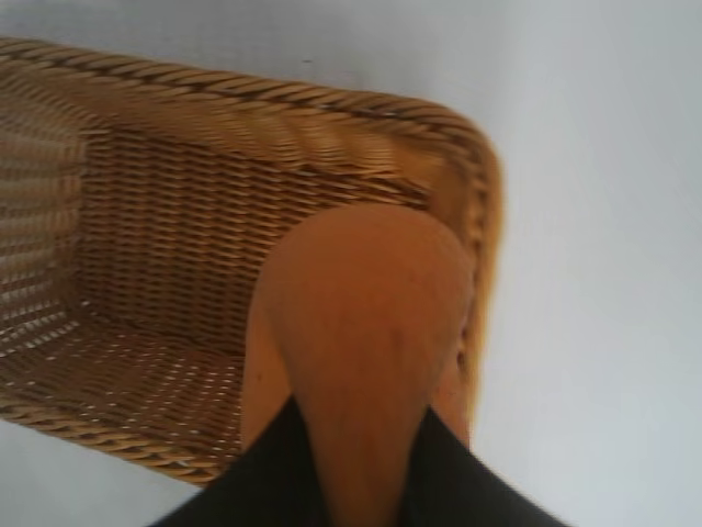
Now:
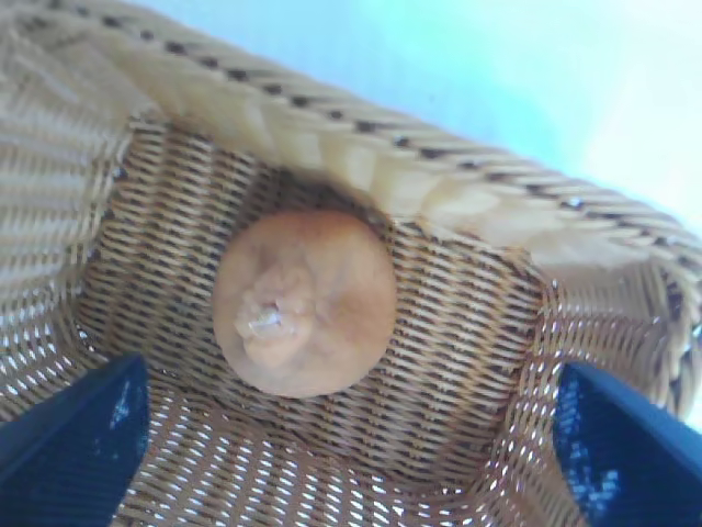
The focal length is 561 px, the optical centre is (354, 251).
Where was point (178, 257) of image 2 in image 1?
[137, 229]
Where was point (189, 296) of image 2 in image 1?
[152, 259]
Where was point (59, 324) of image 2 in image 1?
[65, 296]
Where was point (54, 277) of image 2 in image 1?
[51, 259]
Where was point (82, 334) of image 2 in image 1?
[85, 302]
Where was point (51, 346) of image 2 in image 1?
[60, 313]
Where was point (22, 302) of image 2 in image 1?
[30, 280]
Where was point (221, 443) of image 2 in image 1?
[191, 369]
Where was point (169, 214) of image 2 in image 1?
[124, 197]
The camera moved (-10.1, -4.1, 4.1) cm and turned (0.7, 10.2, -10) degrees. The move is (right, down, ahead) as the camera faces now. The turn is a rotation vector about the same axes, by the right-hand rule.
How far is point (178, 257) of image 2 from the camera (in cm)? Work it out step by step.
Same point in image 1: (137, 229)
Lens distortion: small
Corrected for the turn = (137, 229) rotated by (-0.7, -10.2, 10) degrees = (21, 184)
Shift in x = 21 - 178 = -157 px
Pixels from centre = 21 - 354 = -333 px
Depth = (focal length * move right - pixels from centre * move ahead) / shift = (561 * (-10.1) - (-333) * 4.1) / (-157) = (-5666.1 - (-1365.3)) / (-157) = -4300.8 / (-157) = 27.4 cm
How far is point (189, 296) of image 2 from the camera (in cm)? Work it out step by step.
Same point in image 1: (152, 259)
Lens distortion: small
Corrected for the turn = (152, 259) rotated by (-0.7, -10.2, 10) degrees = (32, 219)
Shift in x = 32 - 189 = -157 px
Pixels from centre = 32 - 354 = -322 px
Depth = (focal length * move right - pixels from centre * move ahead) / shift = (561 * (-10.1) - (-322) * 4.1) / (-157) = (-5666.1 - (-1320.2)) / (-157) = -4345.9 / (-157) = 27.7 cm
